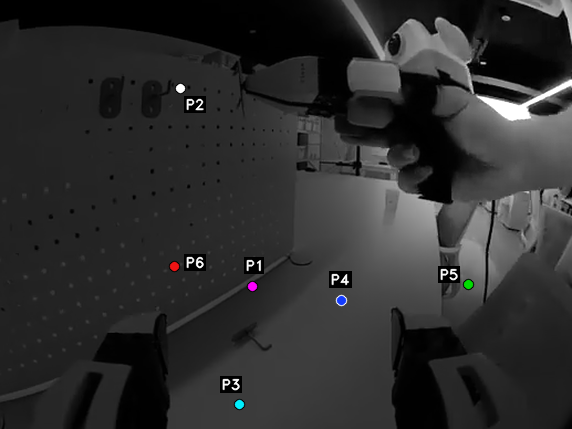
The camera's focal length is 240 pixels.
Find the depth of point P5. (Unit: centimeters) 151.0
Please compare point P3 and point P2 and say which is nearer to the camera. point P3
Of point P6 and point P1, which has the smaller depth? point P6
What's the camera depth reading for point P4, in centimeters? 38.9
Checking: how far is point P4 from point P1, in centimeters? 16.7
